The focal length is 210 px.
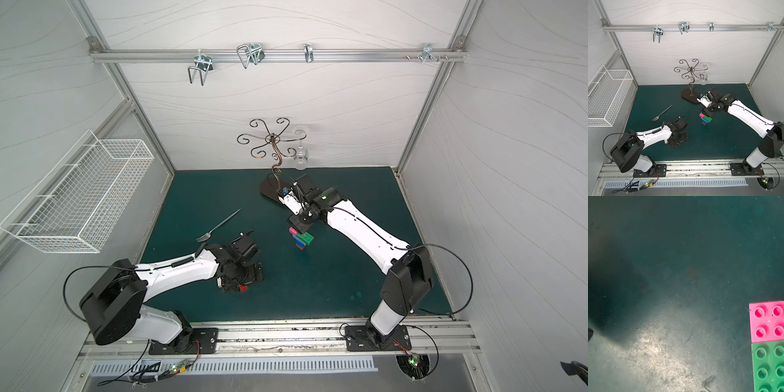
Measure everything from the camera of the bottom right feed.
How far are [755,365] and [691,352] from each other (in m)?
0.14

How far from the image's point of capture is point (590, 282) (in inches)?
12.84

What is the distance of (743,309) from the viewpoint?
0.27 metres

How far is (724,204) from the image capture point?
284 mm

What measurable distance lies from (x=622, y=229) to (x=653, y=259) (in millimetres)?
56

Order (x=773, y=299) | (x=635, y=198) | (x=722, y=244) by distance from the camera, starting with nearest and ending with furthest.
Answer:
(x=773, y=299) < (x=722, y=244) < (x=635, y=198)

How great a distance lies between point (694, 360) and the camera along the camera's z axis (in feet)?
0.95

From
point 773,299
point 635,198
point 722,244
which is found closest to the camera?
point 773,299

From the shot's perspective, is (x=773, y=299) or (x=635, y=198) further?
(x=635, y=198)

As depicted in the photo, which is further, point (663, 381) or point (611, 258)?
point (611, 258)

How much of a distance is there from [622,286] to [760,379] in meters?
0.22

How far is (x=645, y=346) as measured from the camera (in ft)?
1.00

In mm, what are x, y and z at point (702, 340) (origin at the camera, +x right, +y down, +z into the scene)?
(24, 57, 286)

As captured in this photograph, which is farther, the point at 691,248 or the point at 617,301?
the point at 617,301

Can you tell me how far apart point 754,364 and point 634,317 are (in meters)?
0.19

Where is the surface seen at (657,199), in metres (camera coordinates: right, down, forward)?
(-0.033, -0.119, 0.308)

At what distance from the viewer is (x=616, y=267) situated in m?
0.32

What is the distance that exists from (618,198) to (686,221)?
0.09 metres

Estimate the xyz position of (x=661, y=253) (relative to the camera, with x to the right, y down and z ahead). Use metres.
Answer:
(-0.027, -0.050, 0.304)

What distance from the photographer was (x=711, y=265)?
0.29m

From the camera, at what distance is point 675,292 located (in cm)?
29.8

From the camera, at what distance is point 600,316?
32.2 cm

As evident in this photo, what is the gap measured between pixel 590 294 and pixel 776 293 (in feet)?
0.80
